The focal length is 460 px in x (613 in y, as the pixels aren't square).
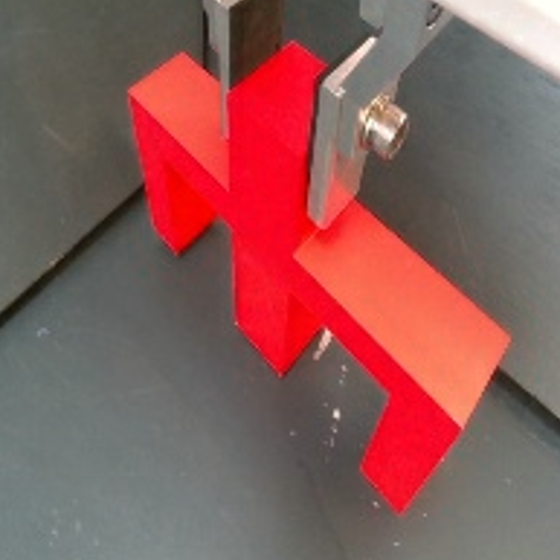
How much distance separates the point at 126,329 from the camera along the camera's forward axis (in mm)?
216

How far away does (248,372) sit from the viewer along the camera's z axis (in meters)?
0.208

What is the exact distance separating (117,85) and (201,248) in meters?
0.082

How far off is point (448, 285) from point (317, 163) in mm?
61

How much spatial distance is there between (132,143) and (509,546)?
224 millimetres

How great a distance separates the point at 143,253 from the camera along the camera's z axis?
0.238m

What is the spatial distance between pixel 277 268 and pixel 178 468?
0.075m

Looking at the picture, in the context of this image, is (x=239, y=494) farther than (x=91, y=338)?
No

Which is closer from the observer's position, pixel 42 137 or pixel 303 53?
pixel 303 53

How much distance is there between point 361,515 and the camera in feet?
0.597

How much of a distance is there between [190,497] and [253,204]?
91mm

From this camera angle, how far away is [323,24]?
0.238 m

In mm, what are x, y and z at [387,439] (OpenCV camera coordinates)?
(39, 44, 171)

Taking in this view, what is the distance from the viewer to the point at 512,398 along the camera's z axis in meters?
0.206

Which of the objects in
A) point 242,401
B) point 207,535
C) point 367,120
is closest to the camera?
point 367,120

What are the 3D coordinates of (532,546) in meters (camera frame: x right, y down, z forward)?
(0.095, 0.075, 0.179)

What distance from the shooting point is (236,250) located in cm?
19.0

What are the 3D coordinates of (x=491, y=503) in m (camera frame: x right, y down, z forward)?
(0.083, 0.066, 0.185)

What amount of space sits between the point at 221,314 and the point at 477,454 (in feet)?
0.395

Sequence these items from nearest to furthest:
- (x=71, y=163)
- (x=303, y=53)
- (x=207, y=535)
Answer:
1. (x=303, y=53)
2. (x=207, y=535)
3. (x=71, y=163)

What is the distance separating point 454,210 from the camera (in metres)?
0.209

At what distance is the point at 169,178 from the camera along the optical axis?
0.212m
